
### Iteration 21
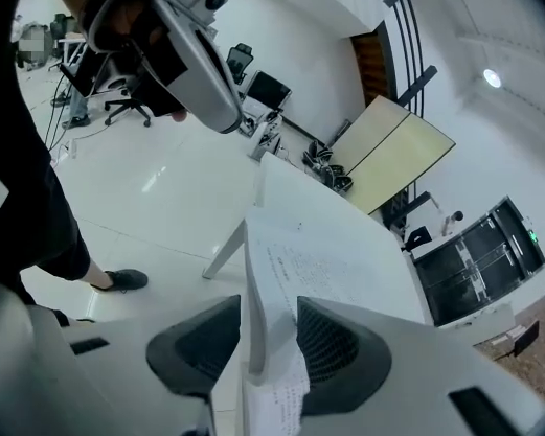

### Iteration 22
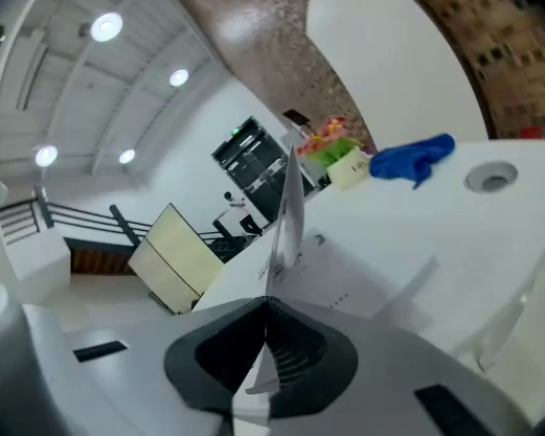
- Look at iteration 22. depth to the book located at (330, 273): 7.4 inches.
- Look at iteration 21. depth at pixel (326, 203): 13.4 inches.
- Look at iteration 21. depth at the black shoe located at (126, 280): 19.3 inches.
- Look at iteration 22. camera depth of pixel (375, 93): 29.7 inches.
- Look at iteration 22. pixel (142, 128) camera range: 177.7 inches.
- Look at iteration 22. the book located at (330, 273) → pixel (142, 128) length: 295.1 inches.
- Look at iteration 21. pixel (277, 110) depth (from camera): 92.9 inches.
